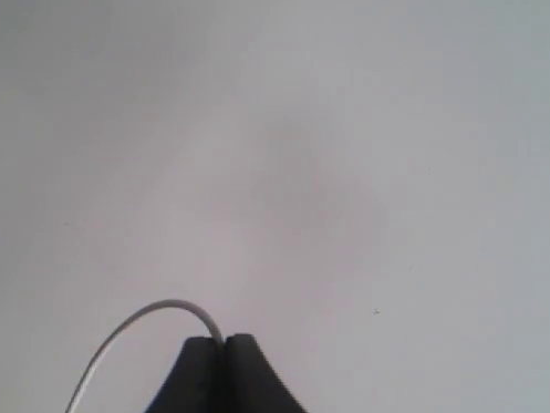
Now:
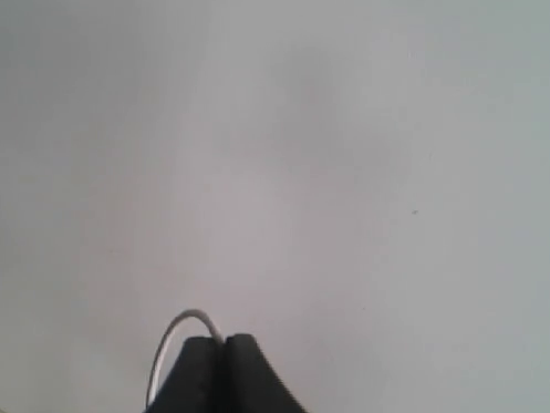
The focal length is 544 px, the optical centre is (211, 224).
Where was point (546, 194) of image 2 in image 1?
[503, 347]
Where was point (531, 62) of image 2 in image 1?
[541, 224]
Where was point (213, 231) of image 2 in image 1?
[177, 250]
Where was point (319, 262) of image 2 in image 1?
[267, 322]
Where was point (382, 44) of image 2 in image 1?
[415, 148]
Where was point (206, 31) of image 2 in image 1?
[256, 60]
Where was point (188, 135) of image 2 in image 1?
[195, 148]
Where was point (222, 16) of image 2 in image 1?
[279, 53]
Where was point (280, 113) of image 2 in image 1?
[293, 167]
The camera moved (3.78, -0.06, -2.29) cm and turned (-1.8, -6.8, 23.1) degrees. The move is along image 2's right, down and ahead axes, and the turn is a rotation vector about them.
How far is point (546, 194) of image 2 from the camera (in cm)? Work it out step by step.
In image 1: (503, 347)
Lens distortion: small
Without the rotation = (503, 347) rotated by (1.8, 6.8, -23.1) degrees = (614, 192)
Shift in x = 614 - 546 = 68 px
Pixels from centre = 614 - 211 = 403 px
Depth = (focal length * move right - pixels from centre * move ahead) / shift = (544 * 3.78 - 403 * (-2.29)) / 68 = (2056.32 - (-922.87)) / 68 = 2979.19 / 68 = 43.8 cm
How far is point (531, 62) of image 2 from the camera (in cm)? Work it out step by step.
In image 1: (541, 224)
Lens distortion: small
Without the rotation = (541, 224) rotated by (1.8, 6.8, -23.1) degrees = (603, 52)
Shift in x = 603 - 531 = 72 px
Pixels from centre = 603 - 211 = 392 px
Depth = (focal length * move right - pixels from centre * move ahead) / shift = (544 * 3.78 - 392 * (-2.29)) / 72 = (2056.32 - (-897.68)) / 72 = 2954 / 72 = 41.0 cm
